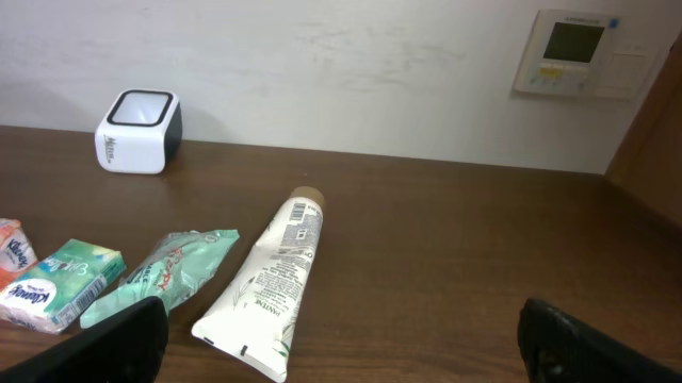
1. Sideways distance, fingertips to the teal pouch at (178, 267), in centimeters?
In the left-right direction, the teal pouch at (178, 267) is displaced from the claw by 13.3 centimeters to the left.
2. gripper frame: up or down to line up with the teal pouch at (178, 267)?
For pointing at the teal pouch at (178, 267), the required vertical shift in the gripper's frame is down.
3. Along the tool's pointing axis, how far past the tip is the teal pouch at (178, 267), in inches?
Along where the gripper points, the separation between its tips and the teal pouch at (178, 267) is 6.3 inches.
